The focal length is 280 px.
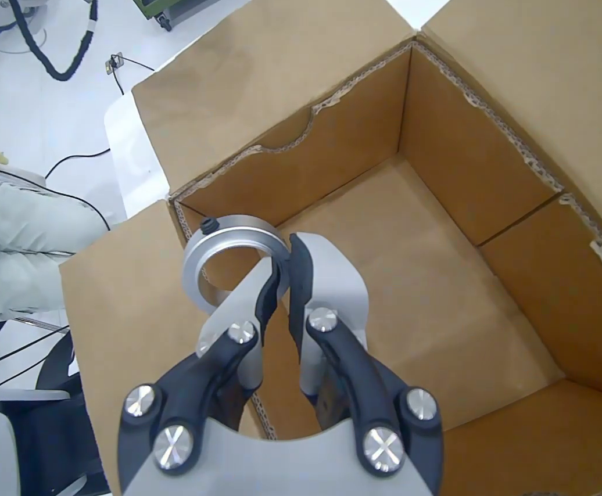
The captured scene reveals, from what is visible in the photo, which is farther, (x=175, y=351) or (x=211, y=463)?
(x=175, y=351)

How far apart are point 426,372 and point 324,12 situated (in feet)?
1.128

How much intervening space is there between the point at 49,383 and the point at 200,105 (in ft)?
2.802

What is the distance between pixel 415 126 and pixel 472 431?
294 millimetres

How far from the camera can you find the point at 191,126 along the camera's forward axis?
9.13 inches

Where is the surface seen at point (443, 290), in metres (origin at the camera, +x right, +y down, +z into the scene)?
(0.152, 0.045, 0.299)

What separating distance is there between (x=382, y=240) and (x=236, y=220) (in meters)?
0.237

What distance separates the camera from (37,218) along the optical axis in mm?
606

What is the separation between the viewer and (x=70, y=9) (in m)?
1.749

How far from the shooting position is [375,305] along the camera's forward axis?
314 mm

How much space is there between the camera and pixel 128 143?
47.5cm

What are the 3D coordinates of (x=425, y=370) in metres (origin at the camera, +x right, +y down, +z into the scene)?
(0.129, 0.129, 0.287)

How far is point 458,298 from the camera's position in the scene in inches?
11.57

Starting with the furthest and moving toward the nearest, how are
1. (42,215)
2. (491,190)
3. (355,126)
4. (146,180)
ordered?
(42,215), (146,180), (355,126), (491,190)

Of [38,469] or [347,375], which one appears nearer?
[347,375]

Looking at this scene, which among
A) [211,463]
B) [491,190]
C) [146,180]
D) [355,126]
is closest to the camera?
[211,463]

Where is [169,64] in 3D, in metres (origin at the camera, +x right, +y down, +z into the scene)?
(-0.121, -0.168, 0.245)

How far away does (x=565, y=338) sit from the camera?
222mm

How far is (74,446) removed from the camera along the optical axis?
0.548 m

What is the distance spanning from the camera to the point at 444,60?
19.0 cm

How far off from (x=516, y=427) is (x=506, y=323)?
0.097 metres

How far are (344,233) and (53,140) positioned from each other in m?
1.900

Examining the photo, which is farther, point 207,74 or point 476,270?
point 476,270
